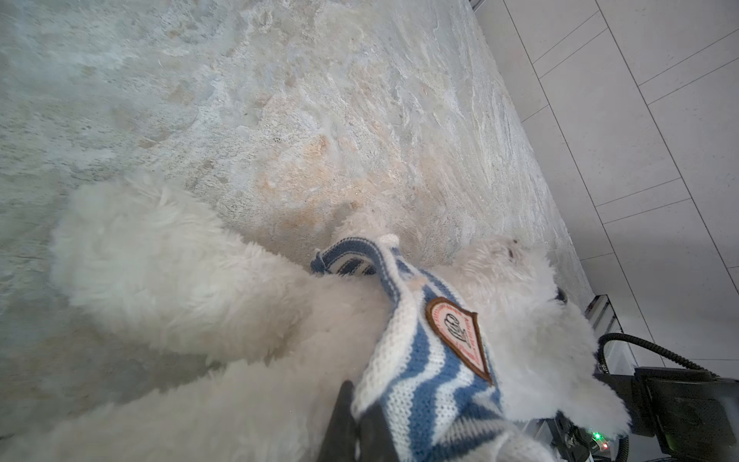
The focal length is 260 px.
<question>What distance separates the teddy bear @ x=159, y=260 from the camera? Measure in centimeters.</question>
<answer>10.2 cm</answer>
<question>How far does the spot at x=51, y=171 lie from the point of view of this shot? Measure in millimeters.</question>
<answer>135 mm</answer>
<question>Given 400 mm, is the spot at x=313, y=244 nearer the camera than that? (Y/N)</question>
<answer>Y</answer>
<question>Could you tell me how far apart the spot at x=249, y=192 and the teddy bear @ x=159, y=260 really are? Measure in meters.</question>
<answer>0.099 m</answer>
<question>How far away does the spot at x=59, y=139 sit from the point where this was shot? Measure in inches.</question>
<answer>5.5 in</answer>
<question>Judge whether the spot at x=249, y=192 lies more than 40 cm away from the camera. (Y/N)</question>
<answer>N</answer>
